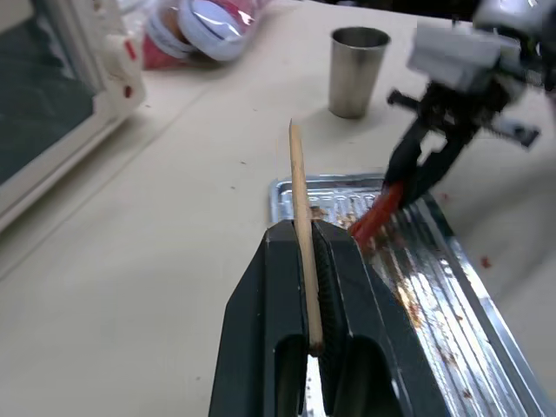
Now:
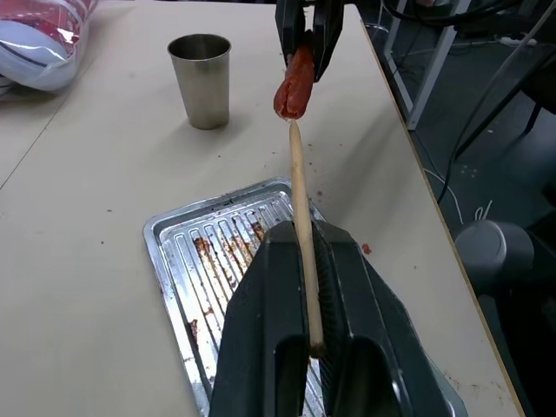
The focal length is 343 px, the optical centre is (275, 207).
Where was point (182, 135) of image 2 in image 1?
[320, 118]
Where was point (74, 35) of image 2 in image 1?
[250, 18]
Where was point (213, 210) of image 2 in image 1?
[335, 186]
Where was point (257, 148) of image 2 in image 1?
[389, 143]
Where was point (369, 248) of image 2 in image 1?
[489, 262]
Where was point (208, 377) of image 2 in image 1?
hidden
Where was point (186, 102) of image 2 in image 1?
[332, 88]
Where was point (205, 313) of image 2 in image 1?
hidden
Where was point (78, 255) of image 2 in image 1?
[211, 193]
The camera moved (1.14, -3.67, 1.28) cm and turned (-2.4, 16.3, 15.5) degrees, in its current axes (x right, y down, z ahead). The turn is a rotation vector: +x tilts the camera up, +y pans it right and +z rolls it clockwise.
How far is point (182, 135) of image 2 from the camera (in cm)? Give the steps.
Same point in image 1: (320, 118)
Lens distortion: small
Without the rotation = (320, 118) rotated by (2.4, -16.3, -15.5) degrees = (195, 106)
Parallax in y = 106 - 135 = -29 px
Pixels from centre = 106 - 207 = -101 px
Depth = (focal length × move down - pixels from centre × move ahead) / parallax = (343 × (-3.67) - (-101) × 1.28) / (-29) = (-1258.81 - (-129.28)) / (-29) = -1129.53 / (-29) = 38.9 cm
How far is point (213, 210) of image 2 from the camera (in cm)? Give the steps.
Same point in image 1: (335, 186)
Lens distortion: small
Without the rotation = (335, 186) rotated by (2.4, -16.3, -15.5) degrees = (228, 170)
Parallax in y = 170 - 210 = -40 px
Pixels from centre = 170 - 207 = -37 px
Depth = (focal length × move down - pixels from centre × move ahead) / parallax = (343 × (-3.67) - (-37) × 1.28) / (-40) = (-1258.81 - (-47.36)) / (-40) = -1211.45 / (-40) = 30.3 cm
